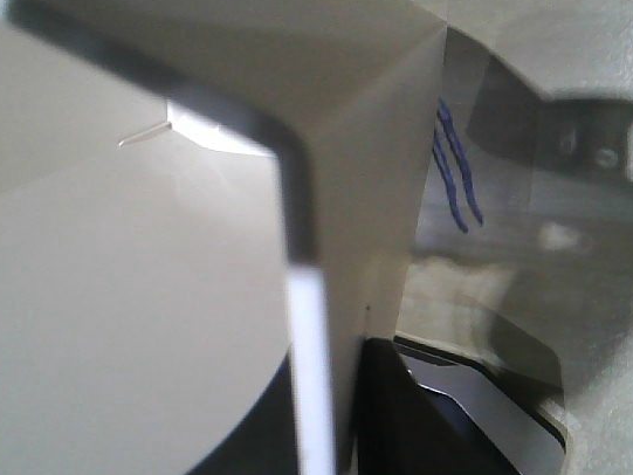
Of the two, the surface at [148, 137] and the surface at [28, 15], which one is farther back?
the surface at [148, 137]
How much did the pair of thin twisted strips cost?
The photo can't show that.
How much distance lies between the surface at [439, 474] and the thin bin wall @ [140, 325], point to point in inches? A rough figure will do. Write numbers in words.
ten inches
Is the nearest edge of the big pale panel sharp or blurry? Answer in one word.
Blurry
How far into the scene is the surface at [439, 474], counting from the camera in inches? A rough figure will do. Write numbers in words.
three inches
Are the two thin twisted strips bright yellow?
No, they're bluish purple.
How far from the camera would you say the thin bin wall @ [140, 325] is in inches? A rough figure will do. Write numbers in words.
twelve inches
